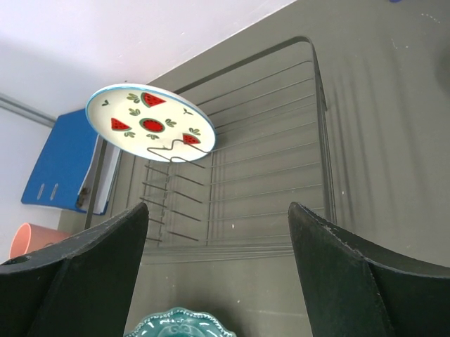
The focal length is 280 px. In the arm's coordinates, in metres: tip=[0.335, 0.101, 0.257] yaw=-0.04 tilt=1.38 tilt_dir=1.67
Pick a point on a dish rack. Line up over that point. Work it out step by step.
Dish rack: at (218, 206)
Going straight down, the gripper lands at: (338, 261)
Error right in the picture ≈ -0.175 m
Error up in the picture ≈ 0.102 m
Picture right, in the arm's axes = (cos(yaw), sin(yaw)) = (cos(-0.04), sin(-0.04)) = (0.999, -0.040)
Picture up, in the arm's axes = (-sin(yaw), cos(yaw)) = (0.040, 0.999)
Move = error right × picture right + error up × picture up = -0.175 × (0.999, -0.040) + 0.102 × (0.040, 0.999) = (-0.171, 0.109) m
Goal = tip + move = (0.335, 0.101) + (-0.171, 0.109) = (0.164, 0.210) m
Distance to move = √((-0.171)² + 0.109²) = 0.203 m
Already lined up (within 0.02 m)? 0.203 ≥ 0.02, so no
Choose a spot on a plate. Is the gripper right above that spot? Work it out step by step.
Plate: at (148, 121)
Going straight down, the gripper lands at: (338, 261)
Error right in the picture ≈ -0.223 m
Error up in the picture ≈ 0.219 m
Picture right, in the arm's axes = (cos(yaw), sin(yaw)) = (cos(-0.04), sin(-0.04)) = (0.999, -0.040)
Picture up, in the arm's axes = (-sin(yaw), cos(yaw)) = (0.040, 0.999)
Move = error right × picture right + error up × picture up = -0.223 × (0.999, -0.040) + 0.219 × (0.040, 0.999) = (-0.214, 0.228) m
Goal = tip + move = (0.335, 0.101) + (-0.214, 0.228) = (0.121, 0.329) m
Distance to move = √((-0.214)² + 0.228²) = 0.313 m
Lined up (within 0.02 m)? 0.313 ≥ 0.02, so no
